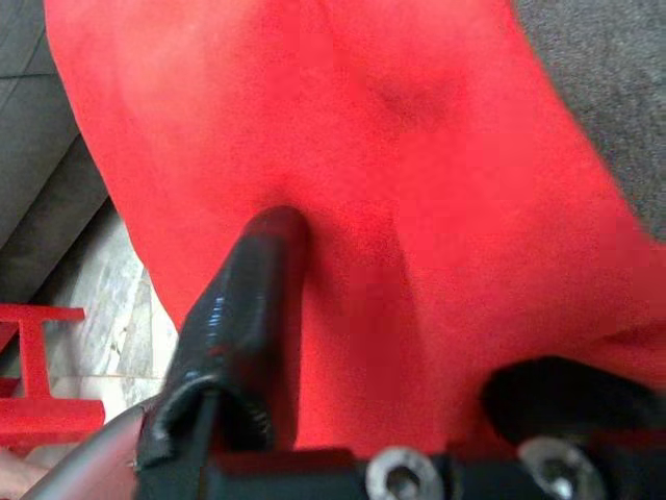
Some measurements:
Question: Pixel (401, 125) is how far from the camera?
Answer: Somewhere near 7.7 centimetres.

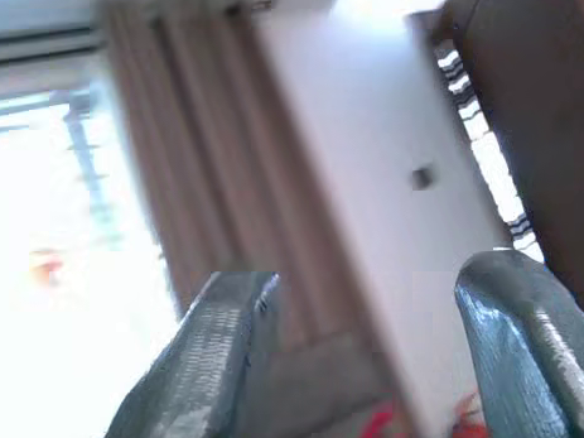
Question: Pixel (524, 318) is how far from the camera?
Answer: Somewhere near 6.9 centimetres.

